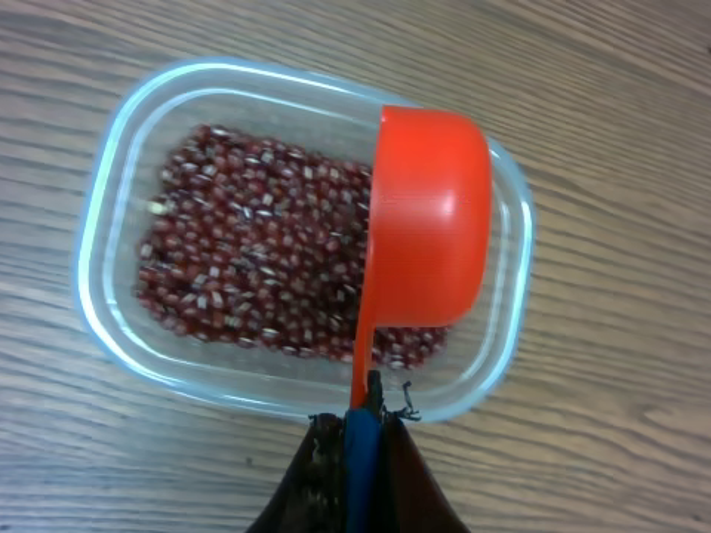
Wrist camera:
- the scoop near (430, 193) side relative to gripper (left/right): right
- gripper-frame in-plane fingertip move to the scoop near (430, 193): right by 1 cm; up by 4 cm
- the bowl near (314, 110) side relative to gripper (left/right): left
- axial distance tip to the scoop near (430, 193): 4 cm
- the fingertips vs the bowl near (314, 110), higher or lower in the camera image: lower
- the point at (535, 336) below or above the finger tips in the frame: above
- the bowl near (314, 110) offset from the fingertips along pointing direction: 11 cm
